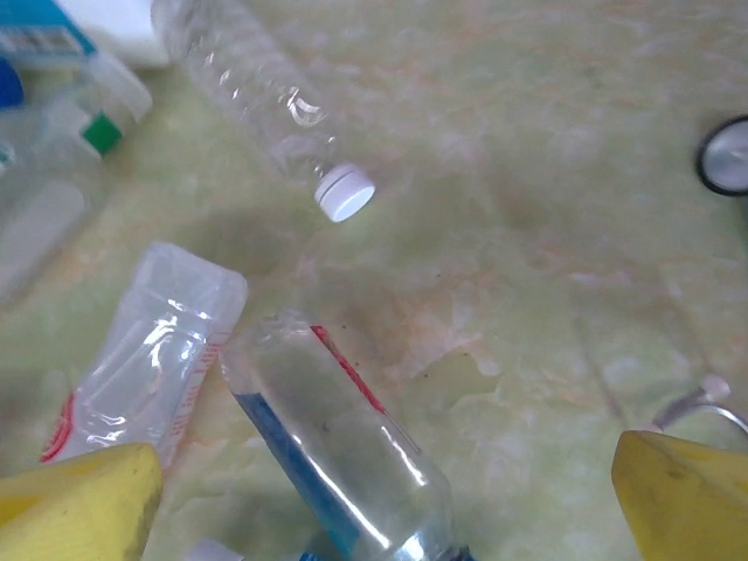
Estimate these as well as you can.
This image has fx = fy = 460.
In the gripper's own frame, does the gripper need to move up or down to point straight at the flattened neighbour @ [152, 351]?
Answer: Down.
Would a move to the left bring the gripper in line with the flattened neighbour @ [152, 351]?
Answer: yes
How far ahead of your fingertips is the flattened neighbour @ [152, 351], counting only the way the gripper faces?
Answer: Approx. 4.2 in.
